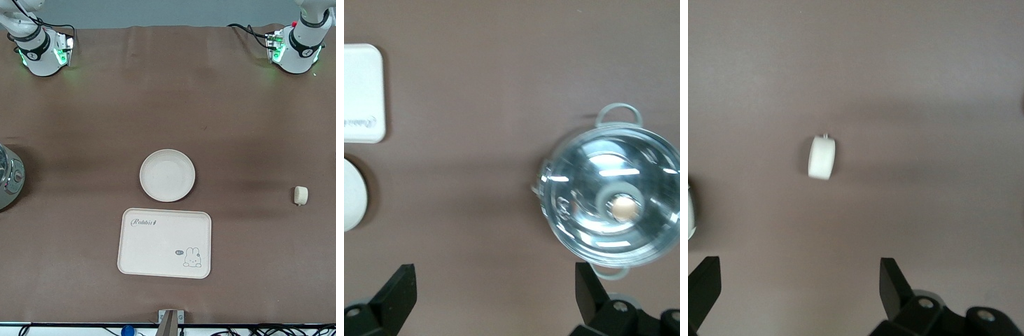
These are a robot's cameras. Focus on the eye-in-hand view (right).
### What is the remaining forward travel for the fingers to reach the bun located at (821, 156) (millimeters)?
250

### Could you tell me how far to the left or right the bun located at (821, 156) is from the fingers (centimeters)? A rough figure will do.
right by 2

